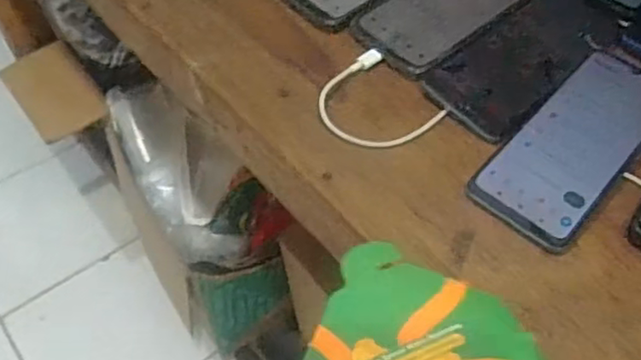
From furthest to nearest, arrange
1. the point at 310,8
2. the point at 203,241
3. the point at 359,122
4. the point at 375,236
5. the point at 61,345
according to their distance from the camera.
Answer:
the point at 61,345
the point at 203,241
the point at 310,8
the point at 359,122
the point at 375,236

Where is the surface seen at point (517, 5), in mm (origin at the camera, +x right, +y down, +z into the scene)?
(159, -141, 509)

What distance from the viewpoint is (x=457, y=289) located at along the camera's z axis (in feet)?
0.880

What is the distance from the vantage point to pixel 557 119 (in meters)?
0.436

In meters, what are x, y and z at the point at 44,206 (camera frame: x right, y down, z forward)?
(-0.536, 0.051, 1.390)

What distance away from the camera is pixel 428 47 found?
1.612 feet

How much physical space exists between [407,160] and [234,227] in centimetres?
51.9

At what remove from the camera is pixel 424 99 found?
1.535 feet

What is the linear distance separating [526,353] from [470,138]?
0.705 feet

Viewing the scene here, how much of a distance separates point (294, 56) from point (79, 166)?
1.043 m

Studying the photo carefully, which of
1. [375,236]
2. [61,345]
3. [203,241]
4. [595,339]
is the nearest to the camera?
[595,339]

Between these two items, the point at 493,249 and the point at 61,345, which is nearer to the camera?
the point at 493,249

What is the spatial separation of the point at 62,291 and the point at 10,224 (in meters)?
0.196

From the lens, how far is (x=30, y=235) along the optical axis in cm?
135.0

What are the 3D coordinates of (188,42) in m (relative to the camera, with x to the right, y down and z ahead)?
(-0.100, -0.106, 0.523)

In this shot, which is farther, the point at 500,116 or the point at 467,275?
the point at 500,116

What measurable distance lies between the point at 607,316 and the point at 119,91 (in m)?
0.812

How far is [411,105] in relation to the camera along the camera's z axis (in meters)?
0.466

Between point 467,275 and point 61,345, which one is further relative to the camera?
point 61,345

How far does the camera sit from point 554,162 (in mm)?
415

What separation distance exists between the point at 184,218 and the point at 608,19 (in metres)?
0.652

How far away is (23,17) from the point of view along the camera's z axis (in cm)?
131.3

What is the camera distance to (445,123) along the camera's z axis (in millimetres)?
452
